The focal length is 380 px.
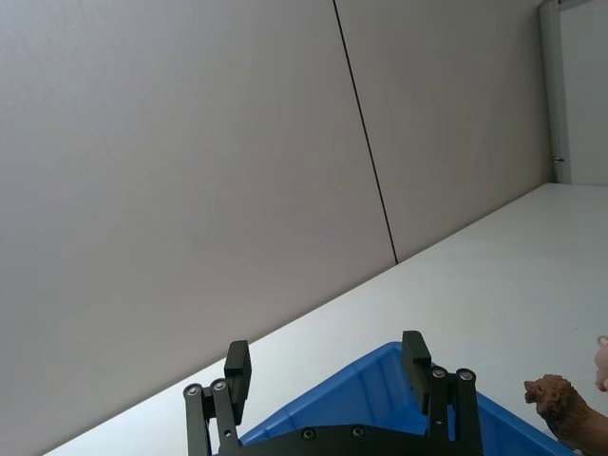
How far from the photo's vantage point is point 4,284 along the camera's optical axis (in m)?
0.402

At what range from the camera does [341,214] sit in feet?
1.940

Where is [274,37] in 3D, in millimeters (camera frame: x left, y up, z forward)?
(42, 248, 500)

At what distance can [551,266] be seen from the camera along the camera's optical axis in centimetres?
52.2

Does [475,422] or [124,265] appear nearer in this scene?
[475,422]

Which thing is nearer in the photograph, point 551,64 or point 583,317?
point 583,317

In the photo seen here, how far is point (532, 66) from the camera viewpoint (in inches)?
27.64

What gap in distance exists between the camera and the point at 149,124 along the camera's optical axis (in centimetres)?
45.0

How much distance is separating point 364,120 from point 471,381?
0.479m

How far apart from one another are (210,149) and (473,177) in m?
0.484

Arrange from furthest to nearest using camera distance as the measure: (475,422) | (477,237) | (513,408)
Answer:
(477,237)
(513,408)
(475,422)

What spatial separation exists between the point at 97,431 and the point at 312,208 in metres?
0.397

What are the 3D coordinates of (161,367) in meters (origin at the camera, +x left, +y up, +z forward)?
(0.192, -0.194, 0.499)

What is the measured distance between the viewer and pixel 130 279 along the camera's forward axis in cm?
46.4

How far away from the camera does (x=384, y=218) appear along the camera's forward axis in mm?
629

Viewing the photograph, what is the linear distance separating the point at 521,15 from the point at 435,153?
30.1cm

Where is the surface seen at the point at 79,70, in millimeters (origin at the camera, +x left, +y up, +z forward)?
(251, 168, 411)

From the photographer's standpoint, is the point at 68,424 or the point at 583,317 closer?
the point at 583,317

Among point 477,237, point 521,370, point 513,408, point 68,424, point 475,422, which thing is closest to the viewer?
point 475,422

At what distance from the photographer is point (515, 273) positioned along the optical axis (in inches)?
20.91

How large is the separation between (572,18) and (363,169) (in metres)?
0.458

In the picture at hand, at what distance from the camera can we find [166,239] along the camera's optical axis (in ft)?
1.567

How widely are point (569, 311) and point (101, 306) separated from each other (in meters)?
0.558
